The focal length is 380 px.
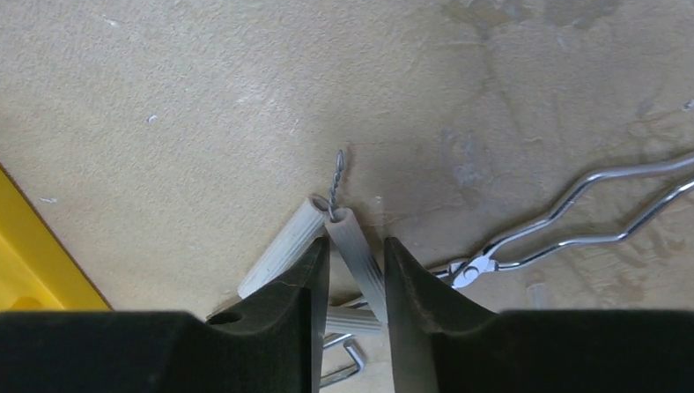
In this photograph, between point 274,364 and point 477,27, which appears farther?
point 477,27

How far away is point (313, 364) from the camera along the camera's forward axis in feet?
0.315

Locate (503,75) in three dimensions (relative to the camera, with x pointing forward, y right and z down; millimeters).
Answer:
(113, 47, -36)

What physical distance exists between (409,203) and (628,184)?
78 millimetres

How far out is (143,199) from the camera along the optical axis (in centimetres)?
14.4

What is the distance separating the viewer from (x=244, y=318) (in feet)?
0.239

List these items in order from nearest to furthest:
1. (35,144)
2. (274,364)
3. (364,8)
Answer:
(274,364) → (364,8) → (35,144)

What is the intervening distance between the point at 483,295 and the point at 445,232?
0.138ft

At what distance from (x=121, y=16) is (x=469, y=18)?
0.097 meters

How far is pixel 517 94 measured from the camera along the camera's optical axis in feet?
0.381

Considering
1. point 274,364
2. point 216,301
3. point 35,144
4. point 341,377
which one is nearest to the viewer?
point 274,364

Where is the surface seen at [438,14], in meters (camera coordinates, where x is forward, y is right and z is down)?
(0.105, 0.025, -0.050)

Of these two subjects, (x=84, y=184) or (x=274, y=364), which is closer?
(x=274, y=364)

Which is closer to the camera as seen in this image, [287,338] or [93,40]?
[287,338]

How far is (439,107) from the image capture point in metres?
0.120

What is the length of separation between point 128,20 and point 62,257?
10.3 centimetres

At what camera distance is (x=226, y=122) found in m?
0.126

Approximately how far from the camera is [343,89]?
118 millimetres

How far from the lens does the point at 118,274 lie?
0.547ft

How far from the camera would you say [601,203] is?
0.448 ft

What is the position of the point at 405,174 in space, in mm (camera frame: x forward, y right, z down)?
(134, 21, -7)

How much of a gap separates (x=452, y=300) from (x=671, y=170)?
0.345 ft
